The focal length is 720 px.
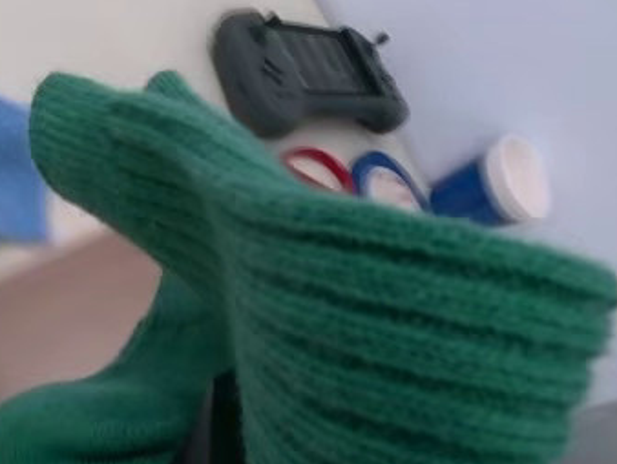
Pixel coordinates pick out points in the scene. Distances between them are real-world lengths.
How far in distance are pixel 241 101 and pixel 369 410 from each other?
17.55 inches

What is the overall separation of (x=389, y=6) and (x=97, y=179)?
59.9cm

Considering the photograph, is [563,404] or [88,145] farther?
[88,145]

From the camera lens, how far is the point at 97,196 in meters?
0.09

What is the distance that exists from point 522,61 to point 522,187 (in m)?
0.10

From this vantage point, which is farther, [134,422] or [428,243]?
[134,422]

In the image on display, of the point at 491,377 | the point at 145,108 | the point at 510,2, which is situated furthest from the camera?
the point at 510,2

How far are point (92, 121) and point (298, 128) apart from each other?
44.9 cm

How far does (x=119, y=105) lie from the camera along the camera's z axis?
80 millimetres

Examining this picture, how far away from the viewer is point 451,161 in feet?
2.21

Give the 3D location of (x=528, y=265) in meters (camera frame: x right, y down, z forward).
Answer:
(0.016, 0.003, 0.054)

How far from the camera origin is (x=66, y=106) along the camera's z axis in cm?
8.7

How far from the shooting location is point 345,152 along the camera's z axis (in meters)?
0.58

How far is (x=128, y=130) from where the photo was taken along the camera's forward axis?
79mm

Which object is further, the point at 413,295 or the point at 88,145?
the point at 88,145

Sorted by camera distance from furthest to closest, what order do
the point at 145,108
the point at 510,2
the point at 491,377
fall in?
1. the point at 510,2
2. the point at 145,108
3. the point at 491,377

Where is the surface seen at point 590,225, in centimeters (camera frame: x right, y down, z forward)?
(24.1, -0.4, 64.3)

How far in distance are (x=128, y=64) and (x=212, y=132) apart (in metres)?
0.37

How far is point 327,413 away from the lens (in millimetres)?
56

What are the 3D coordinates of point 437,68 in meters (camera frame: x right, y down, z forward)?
(0.110, -0.140, 0.649)

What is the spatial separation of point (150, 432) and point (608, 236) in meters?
0.61

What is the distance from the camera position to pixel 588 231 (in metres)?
0.65

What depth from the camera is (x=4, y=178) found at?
319mm
